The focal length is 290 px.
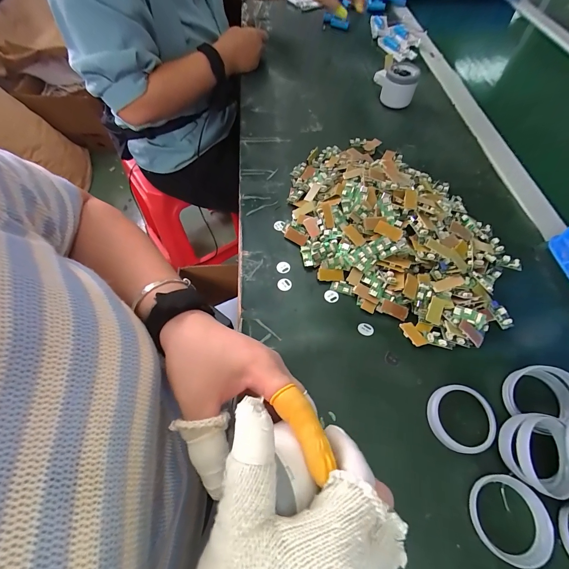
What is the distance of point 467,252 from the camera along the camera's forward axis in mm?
358

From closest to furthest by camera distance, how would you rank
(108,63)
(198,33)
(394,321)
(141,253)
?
(141,253)
(394,321)
(108,63)
(198,33)

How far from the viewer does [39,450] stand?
0.14m

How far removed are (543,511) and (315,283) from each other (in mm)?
281

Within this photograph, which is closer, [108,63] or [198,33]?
[108,63]

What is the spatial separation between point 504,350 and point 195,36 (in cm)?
72.1

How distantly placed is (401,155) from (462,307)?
29.1 cm

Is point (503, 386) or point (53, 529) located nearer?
point (53, 529)

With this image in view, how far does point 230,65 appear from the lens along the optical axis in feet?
2.00

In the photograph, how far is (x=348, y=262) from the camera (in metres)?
0.35

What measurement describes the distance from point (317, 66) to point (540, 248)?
59.7 cm

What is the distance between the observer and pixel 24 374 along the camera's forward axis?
0.475 ft

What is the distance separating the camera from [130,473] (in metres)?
0.17

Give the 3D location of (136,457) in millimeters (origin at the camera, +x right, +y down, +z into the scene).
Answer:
(-87, 102, 172)

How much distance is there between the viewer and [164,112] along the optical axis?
58.5 centimetres

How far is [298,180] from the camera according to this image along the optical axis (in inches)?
17.08

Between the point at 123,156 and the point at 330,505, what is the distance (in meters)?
0.91

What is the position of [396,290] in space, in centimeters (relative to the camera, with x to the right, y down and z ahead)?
(12.6, 0.7, 32.9)

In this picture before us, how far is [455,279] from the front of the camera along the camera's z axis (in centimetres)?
33.0

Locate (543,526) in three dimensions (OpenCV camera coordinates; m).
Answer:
(0.209, 0.195, 0.236)

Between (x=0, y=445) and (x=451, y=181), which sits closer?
(x=0, y=445)

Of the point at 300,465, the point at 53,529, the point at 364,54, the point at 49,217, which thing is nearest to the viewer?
the point at 53,529

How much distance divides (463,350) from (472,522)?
147 mm
